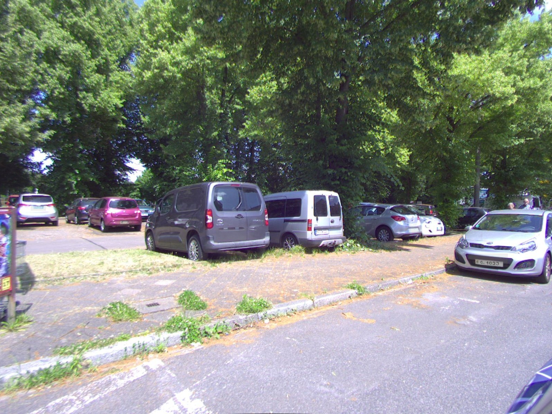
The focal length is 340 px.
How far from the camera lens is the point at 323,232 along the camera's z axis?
9.37m

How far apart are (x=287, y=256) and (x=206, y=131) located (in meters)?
14.8

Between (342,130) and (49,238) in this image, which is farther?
(49,238)

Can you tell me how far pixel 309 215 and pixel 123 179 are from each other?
34.8m

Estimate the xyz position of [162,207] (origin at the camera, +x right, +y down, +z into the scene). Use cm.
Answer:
(-307, 2, 921)

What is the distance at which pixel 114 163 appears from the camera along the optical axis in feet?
125

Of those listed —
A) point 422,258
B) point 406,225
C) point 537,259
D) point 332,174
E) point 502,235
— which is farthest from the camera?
point 406,225

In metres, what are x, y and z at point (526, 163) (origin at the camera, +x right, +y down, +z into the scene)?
(16.49, -2.74, 22.70)

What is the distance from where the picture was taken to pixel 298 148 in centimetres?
1275

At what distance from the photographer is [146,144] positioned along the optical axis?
128 feet

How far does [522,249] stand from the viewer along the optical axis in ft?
22.3

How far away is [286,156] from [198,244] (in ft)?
14.9

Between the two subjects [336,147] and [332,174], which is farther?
[332,174]

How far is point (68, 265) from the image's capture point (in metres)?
6.45

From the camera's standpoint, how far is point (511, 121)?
19520 millimetres

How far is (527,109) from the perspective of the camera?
15.3 meters

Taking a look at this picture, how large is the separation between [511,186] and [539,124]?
4.61 metres

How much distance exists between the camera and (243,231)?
25.2 ft

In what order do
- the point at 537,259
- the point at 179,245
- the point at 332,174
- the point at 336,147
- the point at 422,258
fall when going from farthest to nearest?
the point at 332,174 → the point at 336,147 → the point at 422,258 → the point at 179,245 → the point at 537,259

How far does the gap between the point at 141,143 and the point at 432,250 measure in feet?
118

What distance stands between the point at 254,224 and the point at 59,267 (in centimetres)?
388

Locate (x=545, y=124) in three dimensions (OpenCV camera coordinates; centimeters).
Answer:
(1509, -445, 1925)

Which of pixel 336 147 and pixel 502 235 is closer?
pixel 502 235
